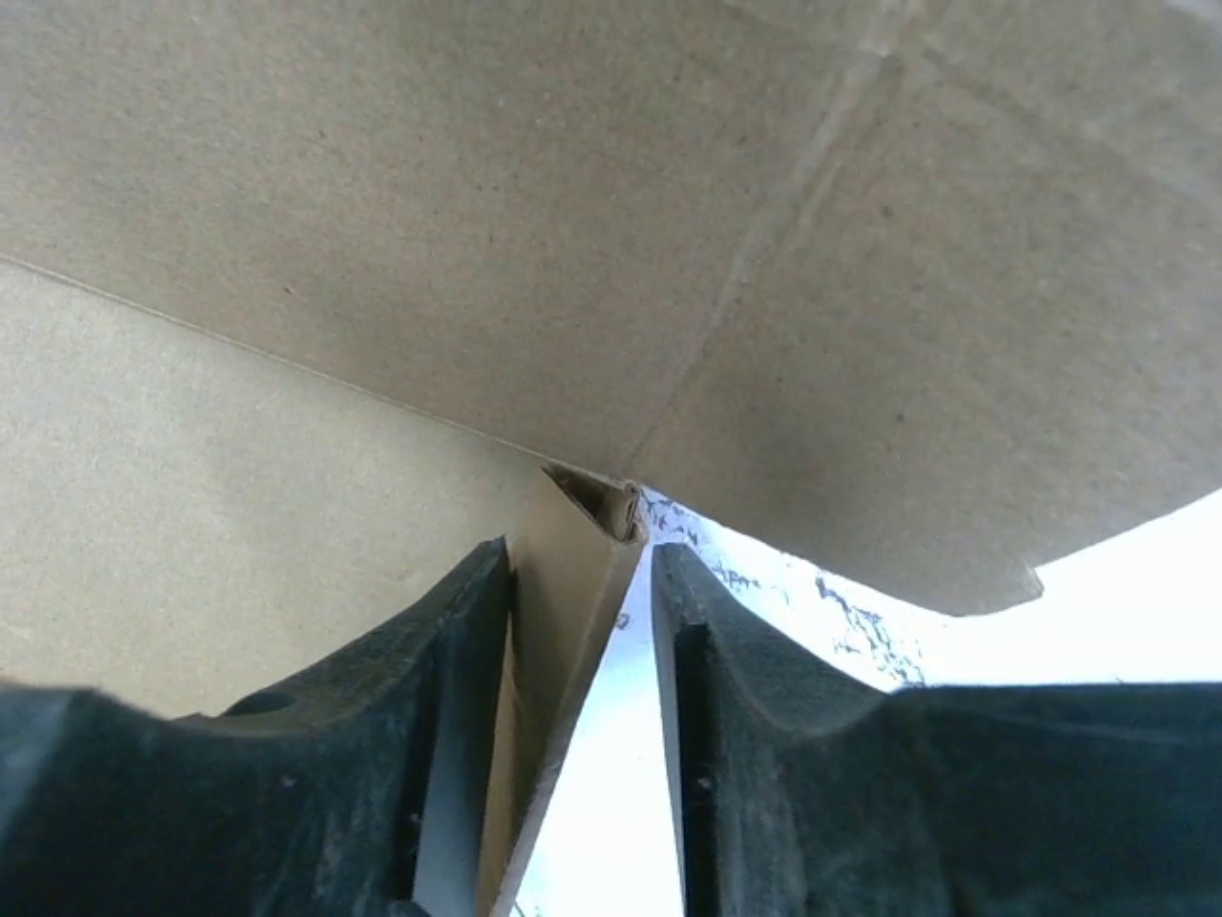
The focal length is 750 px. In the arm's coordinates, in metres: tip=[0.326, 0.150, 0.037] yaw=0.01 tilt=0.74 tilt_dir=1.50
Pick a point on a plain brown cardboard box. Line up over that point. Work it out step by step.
Plain brown cardboard box: pixel (579, 543)
Going straight down, the gripper lands at: (580, 554)
Error right in the picture ≈ -0.001 m
Error up in the picture ≈ 0.008 m
Picture right, in the arm's axes = (cos(yaw), sin(yaw)) = (cos(0.01), sin(0.01)) = (1.000, 0.010)
Picture up, in the arm's axes = (-sin(yaw), cos(yaw)) = (-0.010, 1.000)
Move = error right × picture right + error up × picture up = -0.001 × (1.000, 0.010) + 0.008 × (-0.010, 1.000) = (-0.001, 0.008) m
New position = tip + move = (0.326, 0.150) + (-0.001, 0.008) = (0.325, 0.158) m
Distance to move = √((-0.001)² + 0.008²) = 0.008 m
Lined up already (within 0.02 m)? 0.008 < 0.02, so yes
